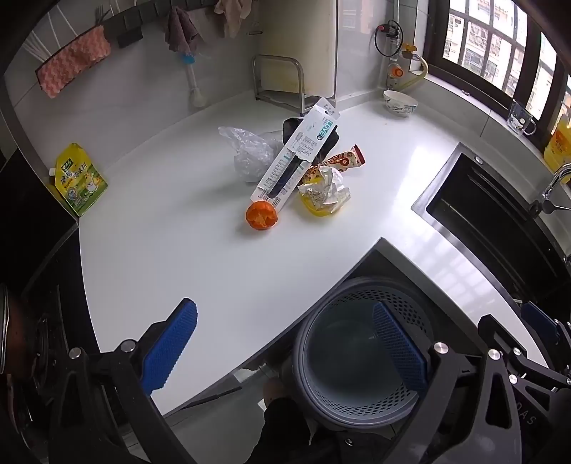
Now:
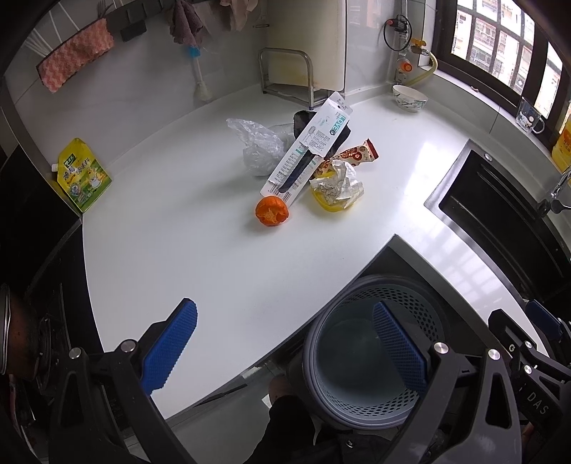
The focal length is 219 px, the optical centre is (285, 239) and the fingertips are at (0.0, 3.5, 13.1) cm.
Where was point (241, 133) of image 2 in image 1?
[232, 140]
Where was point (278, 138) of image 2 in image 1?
[267, 145]
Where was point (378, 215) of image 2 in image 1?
[366, 218]
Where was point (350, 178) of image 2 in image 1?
[336, 183]
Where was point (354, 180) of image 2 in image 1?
[341, 185]
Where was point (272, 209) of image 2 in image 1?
[262, 214]
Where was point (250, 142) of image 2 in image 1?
[240, 149]
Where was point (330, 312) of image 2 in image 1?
[319, 314]
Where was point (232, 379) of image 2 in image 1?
[223, 378]
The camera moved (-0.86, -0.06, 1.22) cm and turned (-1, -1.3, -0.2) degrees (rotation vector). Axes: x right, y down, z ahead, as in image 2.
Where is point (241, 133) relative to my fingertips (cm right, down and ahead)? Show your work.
Same point in image 1: (232, 140)
Lens distortion: too large to triangulate
Estimated depth ~ 30.1 cm
Right of the camera ~ -6.7 cm
Down from the camera ~ -16.2 cm
From the fingertips = (right, down, depth) - fingertips = (-6.7, -16.2, 30.1) - (0.0, 3.5, 13.1) = (-6.7, -19.7, 17.0) cm
Between the fingers? no
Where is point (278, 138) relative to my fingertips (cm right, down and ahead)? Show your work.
Same point in image 1: (267, 145)
Lens distortion: small
With the camera's turn undone = (267, 145) rotated by (1, 1.3, 0.2) degrees = (272, 141)
Parallax in x = 272 - 278 = -6 px, too small to triangulate
Estimated depth ~ 31.5 cm
Right of the camera ~ -1.2 cm
Down from the camera ~ -15.7 cm
From the fingertips = (right, down, depth) - fingertips = (-1.2, -15.7, 31.5) - (0.0, 3.5, 13.1) = (-1.2, -19.2, 18.4) cm
Between the fingers? no
